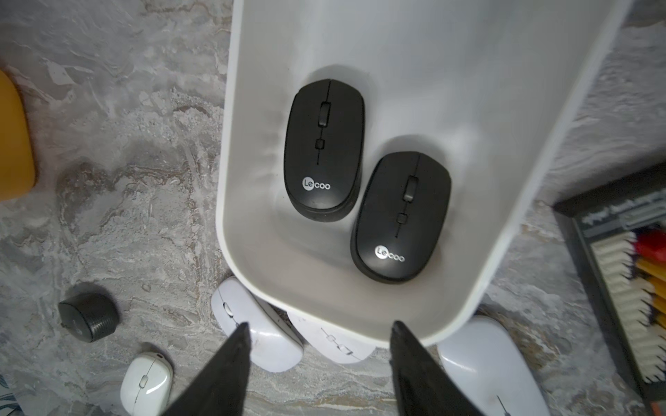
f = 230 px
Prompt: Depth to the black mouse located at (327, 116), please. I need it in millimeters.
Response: That's 163 millimeters.

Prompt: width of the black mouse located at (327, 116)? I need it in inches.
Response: 2.2 inches wide.

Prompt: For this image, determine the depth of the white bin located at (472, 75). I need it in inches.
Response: About 6.3 inches from the camera.

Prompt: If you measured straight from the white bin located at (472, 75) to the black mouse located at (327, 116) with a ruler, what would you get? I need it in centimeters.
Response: It comes to 10.4 centimeters.

